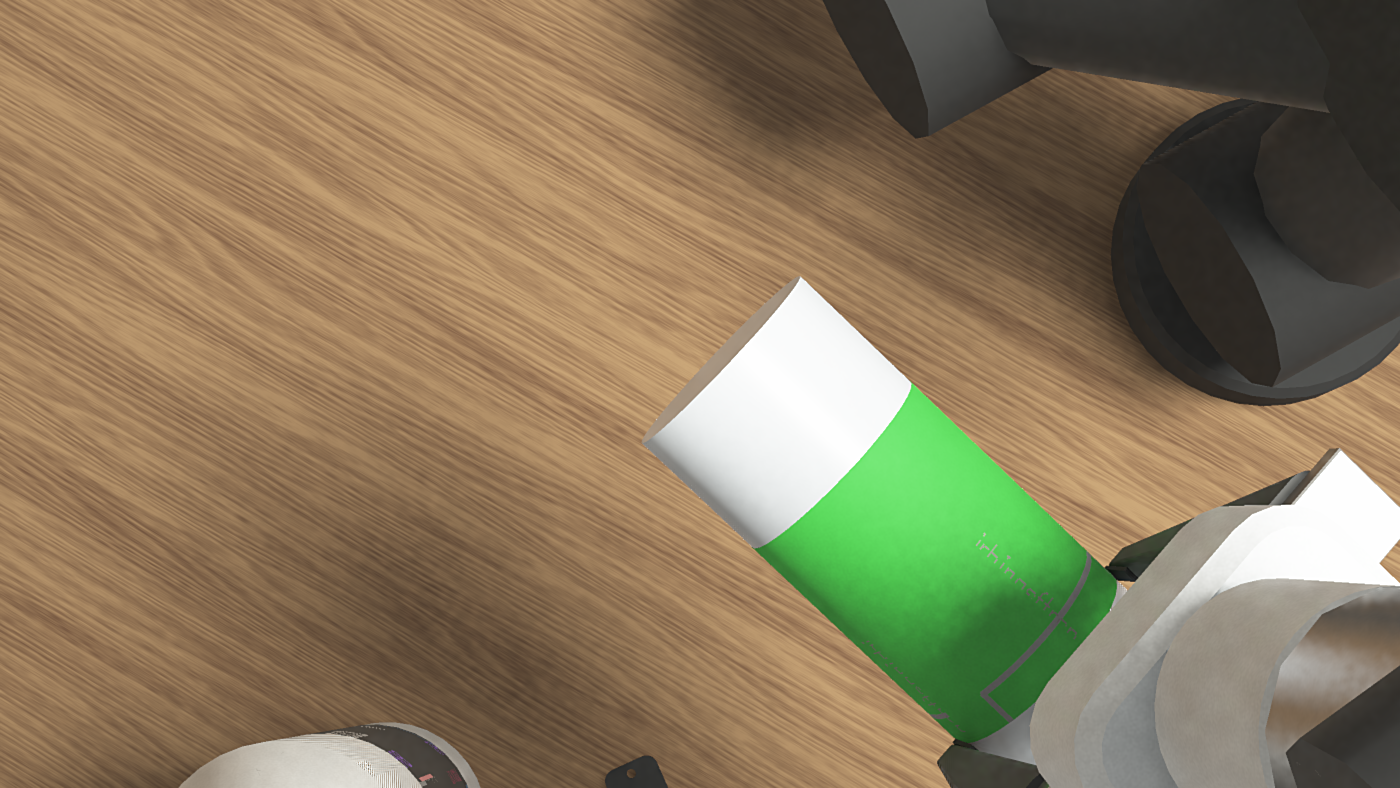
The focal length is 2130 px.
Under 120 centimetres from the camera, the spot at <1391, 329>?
yep
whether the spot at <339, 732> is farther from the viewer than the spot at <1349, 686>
yep
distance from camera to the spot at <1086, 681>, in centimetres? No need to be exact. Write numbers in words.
forty-three centimetres
